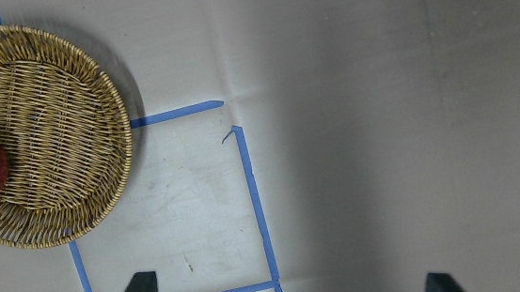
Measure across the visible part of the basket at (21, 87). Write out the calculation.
Actual size: about 24.3 cm
Edges: (37, 30), (37, 247)
Apparent size = 247 - 30 = 217 px
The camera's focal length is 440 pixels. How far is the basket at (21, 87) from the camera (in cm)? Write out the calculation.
Depth = focal length * actual size / apparent size = 440 * 24.3 / 217 = 49.3 cm
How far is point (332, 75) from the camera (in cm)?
50.0
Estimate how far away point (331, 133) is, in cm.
51.3
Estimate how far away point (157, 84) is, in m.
0.50
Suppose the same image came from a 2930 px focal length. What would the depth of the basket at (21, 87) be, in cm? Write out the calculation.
Depth = focal length * actual size / apparent size = 2930 * 24.3 / 217 = 328.1 cm
